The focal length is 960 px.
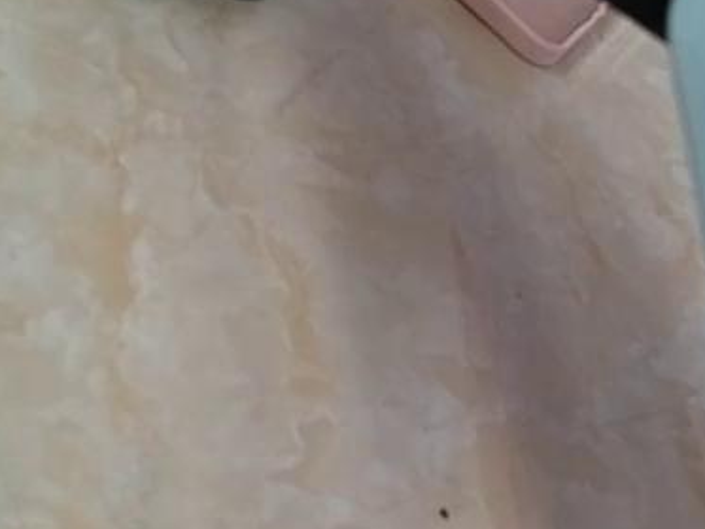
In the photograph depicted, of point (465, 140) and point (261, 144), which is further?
point (465, 140)

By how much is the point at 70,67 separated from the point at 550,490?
0.602 ft

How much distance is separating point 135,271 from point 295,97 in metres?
0.094

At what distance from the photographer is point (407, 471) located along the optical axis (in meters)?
0.248

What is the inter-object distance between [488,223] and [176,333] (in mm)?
125

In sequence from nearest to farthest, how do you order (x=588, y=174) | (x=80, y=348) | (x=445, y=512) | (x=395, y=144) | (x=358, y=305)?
(x=80, y=348) → (x=445, y=512) → (x=358, y=305) → (x=395, y=144) → (x=588, y=174)

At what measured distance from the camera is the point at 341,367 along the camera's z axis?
25.7 centimetres

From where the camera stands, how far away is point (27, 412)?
20.8 centimetres

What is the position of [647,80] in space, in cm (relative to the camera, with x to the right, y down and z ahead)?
(13.7, -8.7, 43.6)

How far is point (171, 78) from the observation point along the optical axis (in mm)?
288

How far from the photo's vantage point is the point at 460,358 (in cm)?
28.0

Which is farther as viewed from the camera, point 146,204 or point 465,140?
point 465,140

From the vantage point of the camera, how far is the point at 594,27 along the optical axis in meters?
0.439

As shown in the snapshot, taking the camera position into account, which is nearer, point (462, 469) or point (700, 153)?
point (700, 153)

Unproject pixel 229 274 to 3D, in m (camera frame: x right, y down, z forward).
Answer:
(-0.033, 0.003, 0.257)

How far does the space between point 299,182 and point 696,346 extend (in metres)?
0.160

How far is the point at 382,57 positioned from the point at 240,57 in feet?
0.196

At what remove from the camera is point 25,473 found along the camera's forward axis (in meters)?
0.201

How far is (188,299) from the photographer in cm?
24.6

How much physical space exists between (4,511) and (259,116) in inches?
5.84

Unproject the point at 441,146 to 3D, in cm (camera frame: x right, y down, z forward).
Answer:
(3.0, -4.1, 33.1)

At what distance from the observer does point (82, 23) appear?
28.4 centimetres

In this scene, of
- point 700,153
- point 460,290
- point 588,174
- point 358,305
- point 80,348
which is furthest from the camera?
point 588,174
